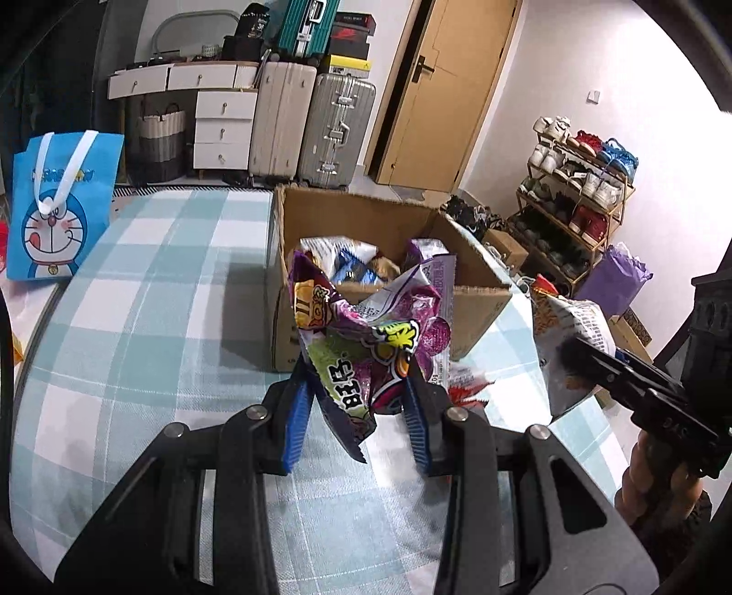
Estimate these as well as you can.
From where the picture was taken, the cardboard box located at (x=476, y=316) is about 30 centimeters away.
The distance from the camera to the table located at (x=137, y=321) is 28 centimeters.
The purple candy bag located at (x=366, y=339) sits 11 centimeters from the camera.
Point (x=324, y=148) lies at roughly 158 centimeters from the camera.
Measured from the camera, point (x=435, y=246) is 40 centimeters away.
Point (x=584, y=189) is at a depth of 133 centimeters.
